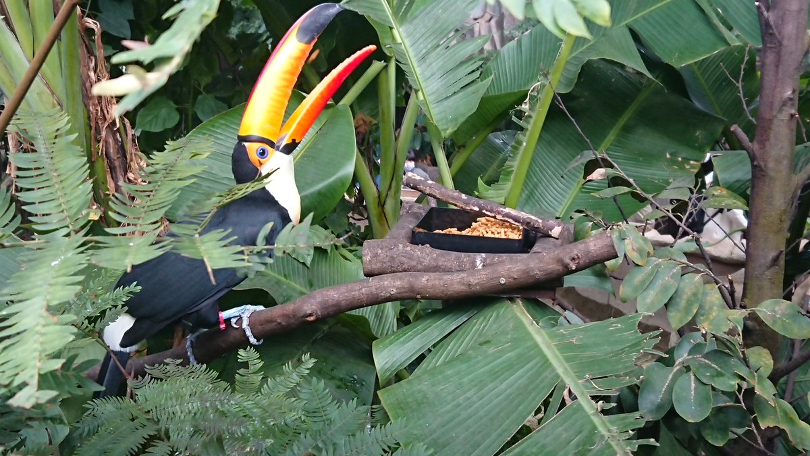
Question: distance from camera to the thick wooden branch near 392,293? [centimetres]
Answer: The distance between the lens and the thick wooden branch near 392,293 is 89.4 centimetres.

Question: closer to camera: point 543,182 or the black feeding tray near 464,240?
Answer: Checking point 543,182 against the black feeding tray near 464,240, the one with less depth is the black feeding tray near 464,240.

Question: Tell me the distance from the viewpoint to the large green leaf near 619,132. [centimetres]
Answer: The estimated depth of the large green leaf near 619,132 from the camera is 121.6 centimetres.

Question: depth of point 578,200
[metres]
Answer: Relative to the camera, point 578,200 sits at a depth of 1.192 metres.

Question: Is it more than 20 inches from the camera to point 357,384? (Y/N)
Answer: Y

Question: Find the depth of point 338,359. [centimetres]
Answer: The z-distance from the camera to point 338,359 is 105.1 centimetres.

